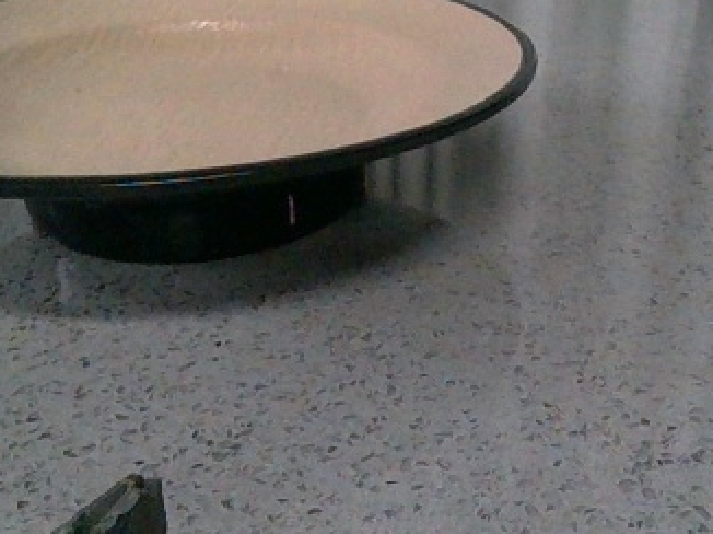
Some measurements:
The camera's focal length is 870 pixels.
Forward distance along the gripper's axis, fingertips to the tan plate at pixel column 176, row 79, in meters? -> The along-axis distance from the fingertips to the tan plate at pixel column 176, row 79 works out to 0.261m.
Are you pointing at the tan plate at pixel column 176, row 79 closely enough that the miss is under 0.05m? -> no
